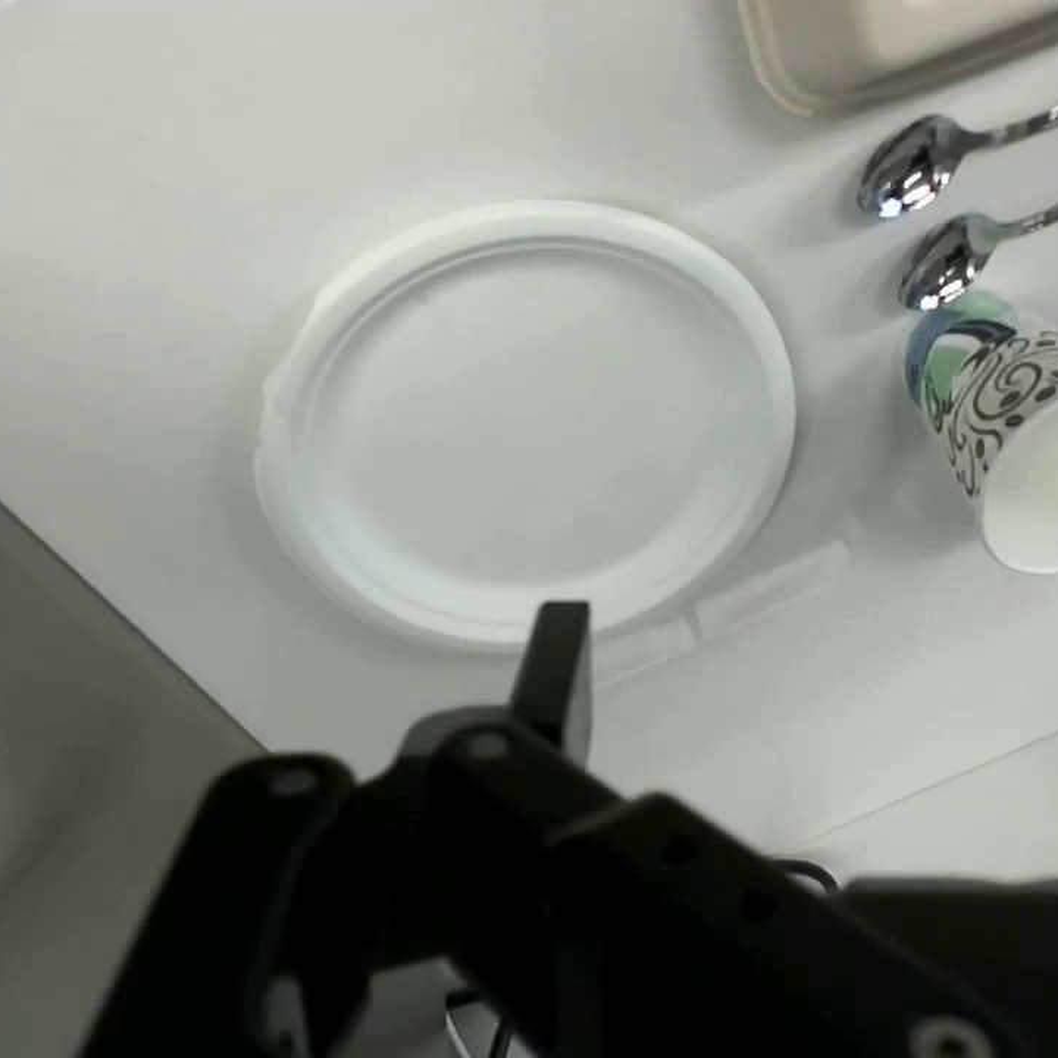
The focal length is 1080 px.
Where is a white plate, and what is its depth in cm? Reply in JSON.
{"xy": [532, 409], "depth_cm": 45.9}
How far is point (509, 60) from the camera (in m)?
0.37
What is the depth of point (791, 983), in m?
0.07
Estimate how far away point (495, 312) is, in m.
0.43
